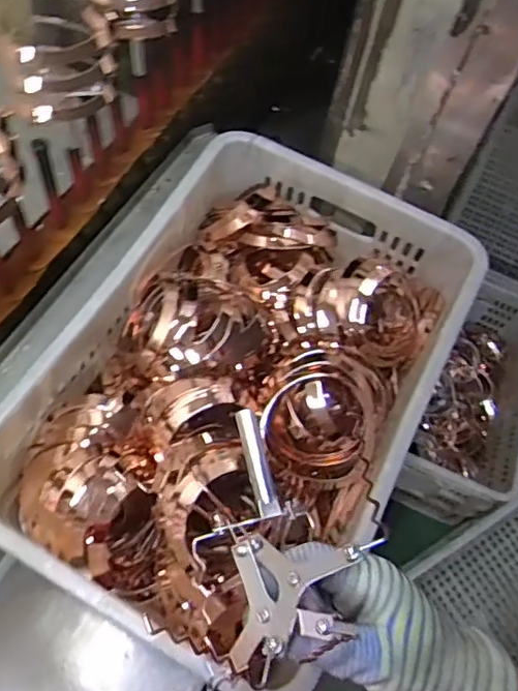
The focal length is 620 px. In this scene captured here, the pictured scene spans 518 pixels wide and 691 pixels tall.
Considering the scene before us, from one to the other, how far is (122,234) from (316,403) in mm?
362

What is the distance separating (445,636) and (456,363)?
1.328m

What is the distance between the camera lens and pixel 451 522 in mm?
1510

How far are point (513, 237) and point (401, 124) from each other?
3.698 ft

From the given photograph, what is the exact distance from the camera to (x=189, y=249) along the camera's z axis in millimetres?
766

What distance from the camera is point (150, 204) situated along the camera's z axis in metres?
0.814

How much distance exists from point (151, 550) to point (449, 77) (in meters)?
0.572

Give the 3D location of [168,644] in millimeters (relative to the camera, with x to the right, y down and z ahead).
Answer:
(-71, 231, 492)

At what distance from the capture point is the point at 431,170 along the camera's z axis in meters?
0.756

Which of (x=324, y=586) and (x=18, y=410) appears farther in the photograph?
(x=18, y=410)

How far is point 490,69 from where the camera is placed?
0.613 m

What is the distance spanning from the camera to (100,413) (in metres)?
0.620

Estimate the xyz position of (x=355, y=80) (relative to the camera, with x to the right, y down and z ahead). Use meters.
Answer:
(0.112, -0.311, 0.714)

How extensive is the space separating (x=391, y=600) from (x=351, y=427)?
249 millimetres

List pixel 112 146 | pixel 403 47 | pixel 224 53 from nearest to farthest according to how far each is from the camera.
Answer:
pixel 403 47
pixel 112 146
pixel 224 53

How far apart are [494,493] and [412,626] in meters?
1.071

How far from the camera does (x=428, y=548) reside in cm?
151.7

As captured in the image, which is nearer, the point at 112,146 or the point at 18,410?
the point at 18,410

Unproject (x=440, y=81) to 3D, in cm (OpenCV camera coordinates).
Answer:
(19.6, -28.5, 66.0)

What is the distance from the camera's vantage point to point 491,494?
4.401ft

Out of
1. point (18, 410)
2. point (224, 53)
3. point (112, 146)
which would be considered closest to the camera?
point (18, 410)

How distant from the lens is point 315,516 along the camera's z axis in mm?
610

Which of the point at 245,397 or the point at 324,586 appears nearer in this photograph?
the point at 324,586
